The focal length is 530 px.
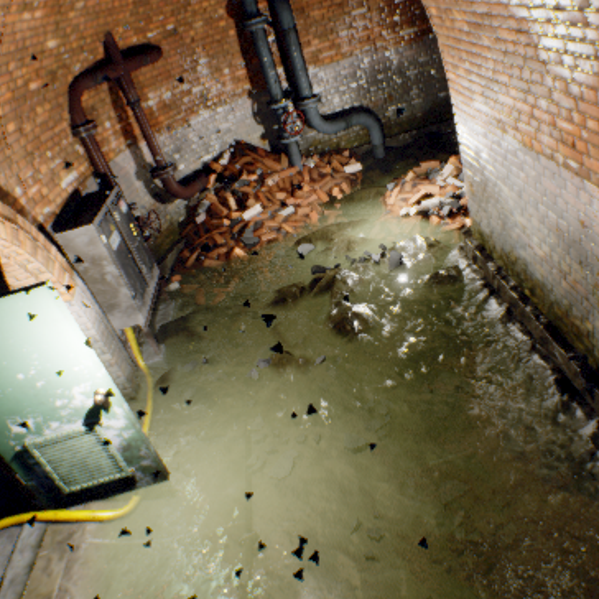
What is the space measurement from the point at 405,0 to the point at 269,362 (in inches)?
282

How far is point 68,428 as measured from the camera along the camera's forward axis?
4.48 meters

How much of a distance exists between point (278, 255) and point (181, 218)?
188cm

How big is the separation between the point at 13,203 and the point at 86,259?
2.91 feet

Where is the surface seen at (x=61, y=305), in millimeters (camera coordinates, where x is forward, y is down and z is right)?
(3908, 25, -1666)

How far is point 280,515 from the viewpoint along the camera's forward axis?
4.78 m

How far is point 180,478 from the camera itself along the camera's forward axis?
17.2 feet

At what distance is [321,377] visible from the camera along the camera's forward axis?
5.60 metres

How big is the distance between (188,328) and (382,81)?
6.14 m

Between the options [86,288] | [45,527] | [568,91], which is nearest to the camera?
[568,91]

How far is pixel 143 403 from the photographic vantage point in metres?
6.06

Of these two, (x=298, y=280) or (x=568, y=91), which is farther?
(x=298, y=280)

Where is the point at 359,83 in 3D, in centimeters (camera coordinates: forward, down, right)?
(973, -413, 117)

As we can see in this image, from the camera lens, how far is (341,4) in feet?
29.1

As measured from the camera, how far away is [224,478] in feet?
16.9

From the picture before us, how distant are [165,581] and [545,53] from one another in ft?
15.6

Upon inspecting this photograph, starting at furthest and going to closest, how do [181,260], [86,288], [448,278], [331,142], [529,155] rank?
[331,142] > [181,260] > [448,278] > [86,288] > [529,155]

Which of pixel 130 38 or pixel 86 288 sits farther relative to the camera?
pixel 130 38

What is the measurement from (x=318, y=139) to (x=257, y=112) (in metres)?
1.32

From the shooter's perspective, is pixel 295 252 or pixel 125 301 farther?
pixel 295 252

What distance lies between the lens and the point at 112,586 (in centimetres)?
435

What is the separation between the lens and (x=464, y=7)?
156 inches

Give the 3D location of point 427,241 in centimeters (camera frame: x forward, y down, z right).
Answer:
(673, -78, 169)
